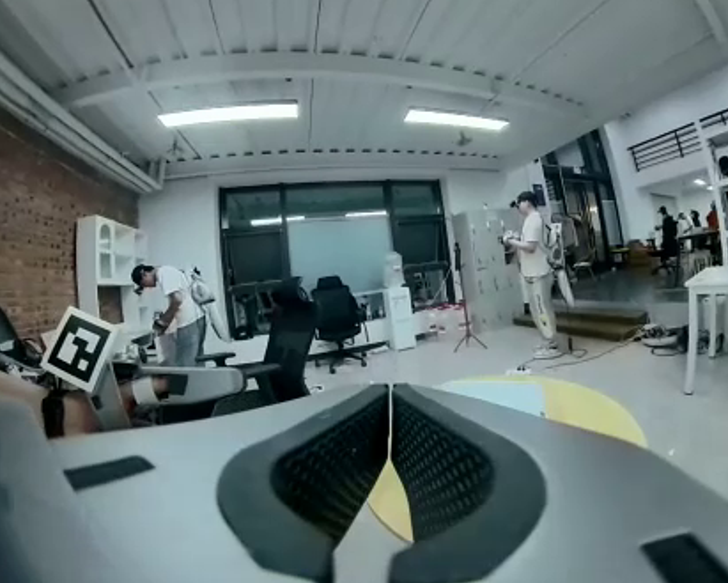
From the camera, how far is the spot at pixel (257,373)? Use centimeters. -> about 117.4 centimeters
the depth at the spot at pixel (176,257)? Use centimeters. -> about 345.7 centimeters
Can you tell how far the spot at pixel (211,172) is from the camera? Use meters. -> about 3.449 meters
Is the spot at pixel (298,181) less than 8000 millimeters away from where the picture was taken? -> yep
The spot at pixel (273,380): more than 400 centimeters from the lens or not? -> nope
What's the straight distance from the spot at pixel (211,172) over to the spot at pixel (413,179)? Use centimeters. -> about 326.6 centimeters
